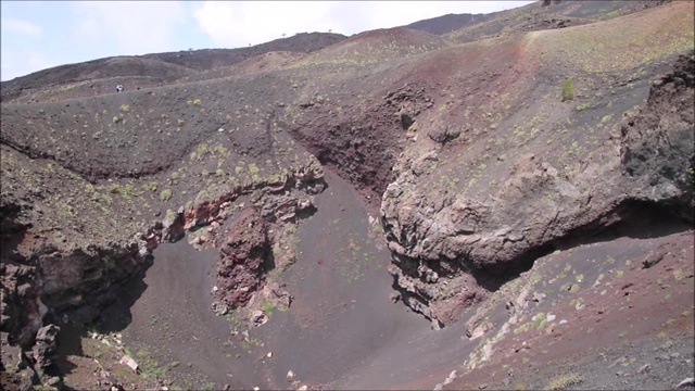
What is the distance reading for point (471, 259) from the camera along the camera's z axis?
2428 cm

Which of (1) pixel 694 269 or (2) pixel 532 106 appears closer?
(1) pixel 694 269

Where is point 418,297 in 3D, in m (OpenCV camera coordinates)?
(3.59, 5.12, 28.12)

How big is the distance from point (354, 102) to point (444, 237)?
12.9m

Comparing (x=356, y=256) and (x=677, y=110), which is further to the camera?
(x=356, y=256)

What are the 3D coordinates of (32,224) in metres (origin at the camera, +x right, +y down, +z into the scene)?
(-14.32, 1.31, 25.33)

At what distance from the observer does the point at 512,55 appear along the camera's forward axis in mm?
30234

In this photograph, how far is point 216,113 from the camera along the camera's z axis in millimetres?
36344

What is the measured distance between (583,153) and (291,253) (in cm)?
1670

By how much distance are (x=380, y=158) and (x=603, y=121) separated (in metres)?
14.3

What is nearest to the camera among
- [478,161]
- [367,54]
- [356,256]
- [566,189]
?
[566,189]

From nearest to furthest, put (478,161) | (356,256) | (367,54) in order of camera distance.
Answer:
(478,161) → (356,256) → (367,54)

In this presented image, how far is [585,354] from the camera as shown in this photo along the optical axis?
1512cm

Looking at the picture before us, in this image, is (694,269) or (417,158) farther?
(417,158)

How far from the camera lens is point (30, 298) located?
22.8m

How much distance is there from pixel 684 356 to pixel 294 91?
30165 millimetres

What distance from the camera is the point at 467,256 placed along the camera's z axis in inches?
965

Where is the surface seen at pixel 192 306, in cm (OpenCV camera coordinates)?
(-800, 575, 2883)

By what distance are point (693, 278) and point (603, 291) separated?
3.77 meters

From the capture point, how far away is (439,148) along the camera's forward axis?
29.2m

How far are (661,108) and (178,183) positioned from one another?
25193 millimetres

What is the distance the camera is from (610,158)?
19.9 meters

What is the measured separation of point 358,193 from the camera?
114 feet
